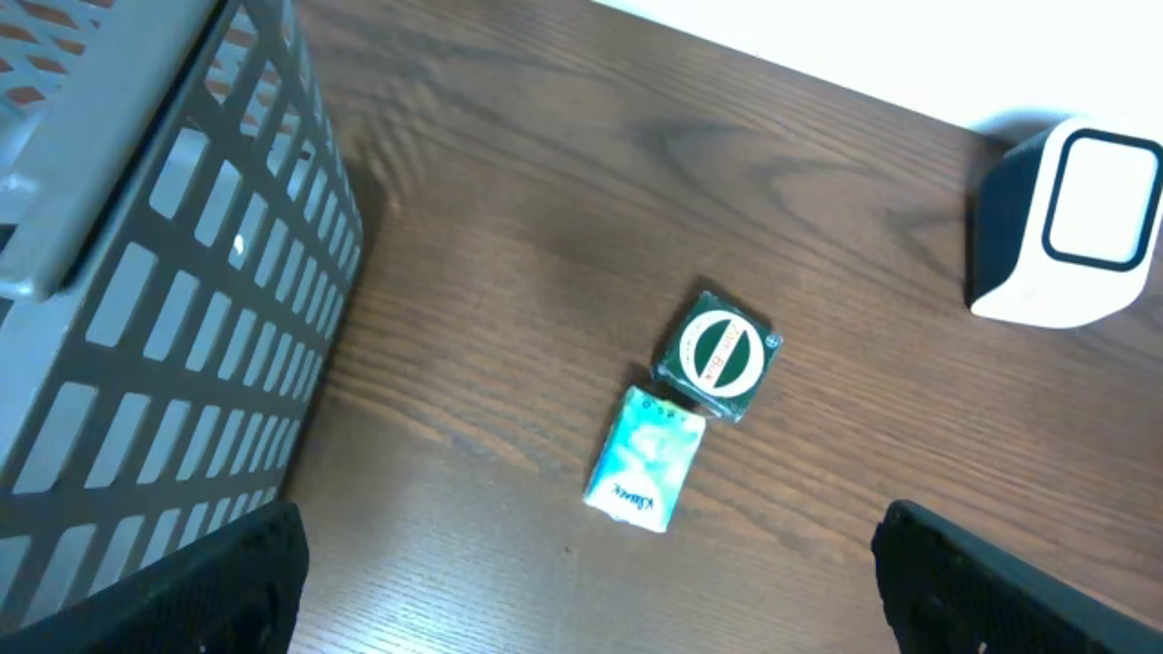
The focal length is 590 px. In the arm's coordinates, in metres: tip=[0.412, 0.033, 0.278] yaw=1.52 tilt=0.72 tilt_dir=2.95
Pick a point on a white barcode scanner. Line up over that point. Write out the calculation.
White barcode scanner: at (1067, 198)
Going straight down, the gripper lands at: (525, 496)
Gap right in the picture ≈ 0.333 m
Gap up in the picture ≈ 0.187 m
Picture right, in the arm's axes = (cos(yaw), sin(yaw)) = (cos(1.52), sin(1.52)) = (0.051, 0.999)
Picture up, in the arm's axes = (-sin(yaw), cos(yaw)) = (-0.999, 0.051)
Move = gap right × picture right + gap up × picture up = 0.333 × (0.051, 0.999) + 0.187 × (-0.999, 0.051) = (-0.170, 0.342) m
New position = tip + move = (0.412, 0.033) + (-0.170, 0.342) = (0.242, 0.375) m
Length of the move = √((-0.170)² + 0.342²) = 0.382 m
Already lined up (within 0.02 m)? 0.382 ≥ 0.02, so no
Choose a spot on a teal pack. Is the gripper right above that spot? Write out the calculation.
Teal pack: at (656, 433)
Going straight down, the gripper lands at: (525, 496)
Gap right in the picture ≈ 0.076 m
Gap up in the picture ≈ 0.039 m
Picture right, in the arm's axes = (cos(yaw), sin(yaw)) = (cos(1.52), sin(1.52)) = (0.051, 0.999)
Picture up, in the arm's axes = (-sin(yaw), cos(yaw)) = (-0.999, 0.051)
Move = gap right × picture right + gap up × picture up = 0.076 × (0.051, 0.999) + 0.039 × (-0.999, 0.051) = (-0.035, 0.078) m
New position = tip + move = (0.412, 0.033) + (-0.035, 0.078) = (0.377, 0.111) m
Length of the move = √((-0.035)² + 0.078²) = 0.085 m
Lined up (within 0.02 m)? 0.085 ≥ 0.02, so no
